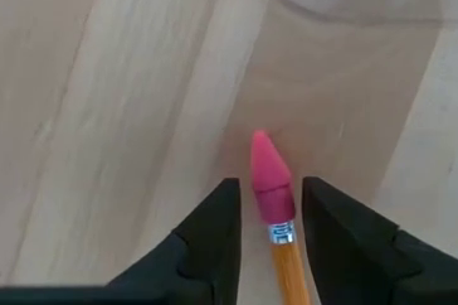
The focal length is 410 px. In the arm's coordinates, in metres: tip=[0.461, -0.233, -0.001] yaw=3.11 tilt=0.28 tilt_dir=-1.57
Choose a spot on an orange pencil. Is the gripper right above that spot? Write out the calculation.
Orange pencil: pixel (291, 296)
Spot straight below the gripper: (272, 199)
Error right in the picture ≈ 0.006 m
Error up in the picture ≈ -0.028 m
Picture right, in the arm's axes = (cos(yaw), sin(yaw)) = (cos(3.11), sin(3.11)) = (-1.000, 0.032)
Picture up, in the arm's axes = (-sin(yaw), cos(yaw)) = (-0.032, -1.000)
Move = error right · picture right + error up · picture up = 0.006 · (-1.000, 0.032) + (-0.028) · (-0.032, -1.000) = (-0.005, 0.028) m
New position = tip + move = (0.461, -0.233) + (-0.005, 0.028) = (0.456, -0.205) m
Distance to move = √((-0.005)² + 0.028²) = 0.028 m
Lined up (within 0.02 m)? 0.028 ≥ 0.02, so no
